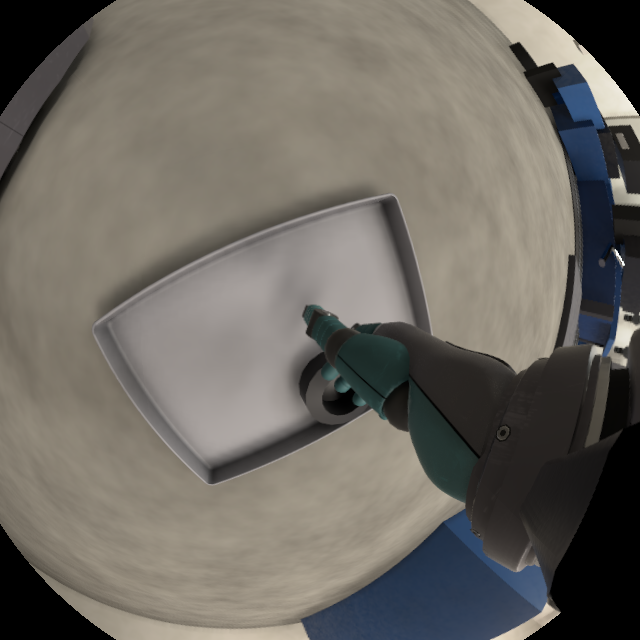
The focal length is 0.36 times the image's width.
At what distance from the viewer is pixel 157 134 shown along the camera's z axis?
150 mm

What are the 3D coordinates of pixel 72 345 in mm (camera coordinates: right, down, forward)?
(-302, 31, 159)

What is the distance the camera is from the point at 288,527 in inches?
12.85

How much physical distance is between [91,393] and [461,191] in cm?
64.0

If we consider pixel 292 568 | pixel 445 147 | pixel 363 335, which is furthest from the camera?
pixel 292 568

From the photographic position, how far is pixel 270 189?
21.3cm

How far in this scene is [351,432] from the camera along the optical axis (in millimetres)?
313

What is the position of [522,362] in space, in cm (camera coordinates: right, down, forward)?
(65.3, 13.7, 52.5)

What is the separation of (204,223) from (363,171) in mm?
198

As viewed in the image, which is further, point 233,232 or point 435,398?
point 233,232

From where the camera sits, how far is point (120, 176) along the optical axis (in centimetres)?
14.8

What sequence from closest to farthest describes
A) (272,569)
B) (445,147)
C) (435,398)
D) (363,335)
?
(435,398), (363,335), (445,147), (272,569)

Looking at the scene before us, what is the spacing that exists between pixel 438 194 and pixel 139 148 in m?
0.413

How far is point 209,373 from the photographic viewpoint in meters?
0.226

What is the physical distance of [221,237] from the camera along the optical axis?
20.7 cm

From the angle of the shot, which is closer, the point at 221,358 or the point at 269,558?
the point at 221,358

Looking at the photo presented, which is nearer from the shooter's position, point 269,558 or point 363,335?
point 363,335

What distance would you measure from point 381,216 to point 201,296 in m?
0.227

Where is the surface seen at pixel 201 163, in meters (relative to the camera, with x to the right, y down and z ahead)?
(-0.126, -0.167, 0.181)

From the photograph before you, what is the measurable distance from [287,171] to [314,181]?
0.108 ft

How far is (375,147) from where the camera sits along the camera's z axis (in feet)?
0.785

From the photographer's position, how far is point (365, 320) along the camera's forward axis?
0.277 metres

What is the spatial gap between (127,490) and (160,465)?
12.3cm
